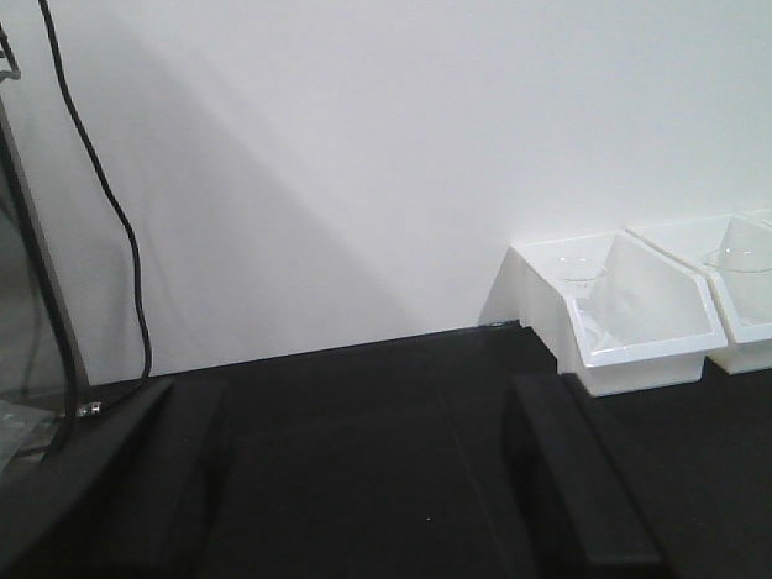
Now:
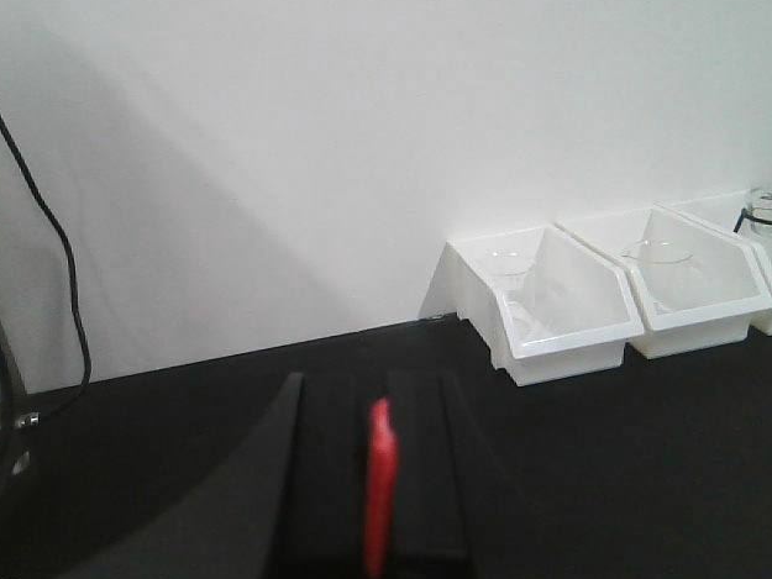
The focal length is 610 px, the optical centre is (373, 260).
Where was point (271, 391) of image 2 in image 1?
[327, 392]
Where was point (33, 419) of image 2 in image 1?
[95, 408]
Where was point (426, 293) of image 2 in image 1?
[487, 299]
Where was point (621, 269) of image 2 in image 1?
[702, 277]
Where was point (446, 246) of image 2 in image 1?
[509, 250]
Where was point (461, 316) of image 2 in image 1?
[523, 324]
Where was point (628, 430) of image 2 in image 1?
[710, 447]
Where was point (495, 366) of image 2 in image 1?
[562, 375]
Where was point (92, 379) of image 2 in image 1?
[151, 373]
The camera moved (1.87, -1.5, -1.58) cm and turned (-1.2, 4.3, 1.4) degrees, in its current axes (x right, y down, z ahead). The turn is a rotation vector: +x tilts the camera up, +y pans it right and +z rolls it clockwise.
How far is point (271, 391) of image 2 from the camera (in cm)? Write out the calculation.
Match in image 1: (327, 392)
Lens distortion: small
Without the rotation = (327, 392) rotated by (1.2, -4.3, -1.4) degrees = (284, 381)
Shift in x = 284 - 271 = 13 px
Pixels from centre = 284 - 373 = -89 px
Depth = (focal length * move right - pixels from centre * move ahead) / shift = (610 * 1.87 - (-89) * (-1.58)) / 13 = (1140.7 - 140.62) / 13 = 1000.08 / 13 = 76.9 cm
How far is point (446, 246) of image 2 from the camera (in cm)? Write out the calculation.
Match in image 1: (509, 250)
Lens distortion: small
Without the rotation = (509, 250) rotated by (1.2, -4.3, -1.4) degrees = (461, 235)
Shift in x = 461 - 446 = 15 px
Pixels from centre = 461 - 373 = 88 px
Depth = (focal length * move right - pixels from centre * move ahead) / shift = (610 * 1.87 - 88 * (-1.58)) / 15 = (1140.7 - (-139.04)) / 15 = 1279.74 / 15 = 85.3 cm
